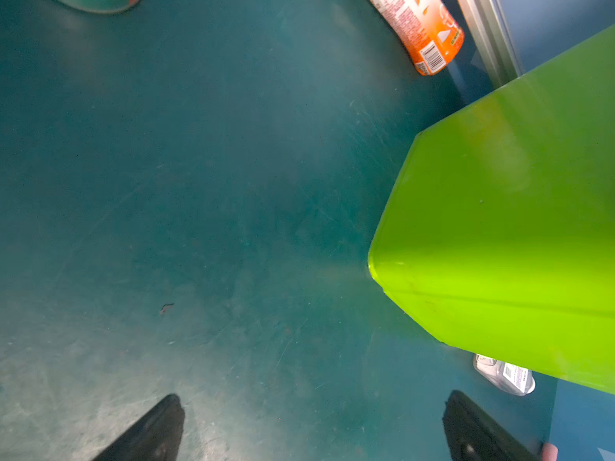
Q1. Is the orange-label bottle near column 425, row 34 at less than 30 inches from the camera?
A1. yes

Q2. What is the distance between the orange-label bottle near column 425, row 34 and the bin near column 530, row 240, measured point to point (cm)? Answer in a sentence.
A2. As the crow flies, the orange-label bottle near column 425, row 34 to the bin near column 530, row 240 is 28 centimetres.

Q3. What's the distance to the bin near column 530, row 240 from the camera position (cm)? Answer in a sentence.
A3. From the viewpoint of this photo, the bin near column 530, row 240 is 18 centimetres away.

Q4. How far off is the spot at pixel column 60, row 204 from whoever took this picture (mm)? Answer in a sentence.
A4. The spot at pixel column 60, row 204 has a depth from the camera of 167 millimetres.

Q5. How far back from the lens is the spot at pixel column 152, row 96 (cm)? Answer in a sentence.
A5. The estimated depth of the spot at pixel column 152, row 96 from the camera is 20 centimetres.

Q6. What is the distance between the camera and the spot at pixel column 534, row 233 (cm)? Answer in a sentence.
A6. The camera sees the spot at pixel column 534, row 233 at a depth of 17 centimetres.

